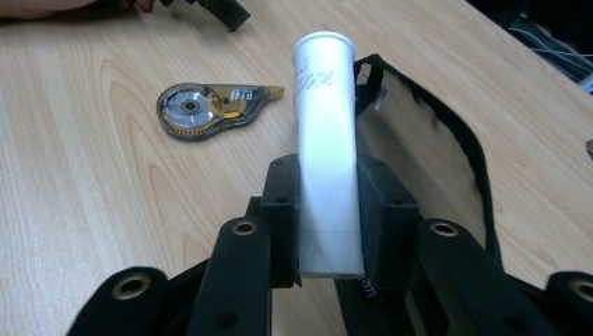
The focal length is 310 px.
[request] If the gripper traveled in a straight line from the camera to each object, which trip would be longer, the correction tape dispenser or the white cylindrical tube?
[reply] The correction tape dispenser
[request] Which side of the white cylindrical tube needs a block so the correction tape dispenser can't slide sideways into it, left or right, from the camera's view?
[reply] Left
[request] Which way, right or left in the camera's view, would the correction tape dispenser move if kicked on the side turned toward the white cylindrical tube?
[reply] Left
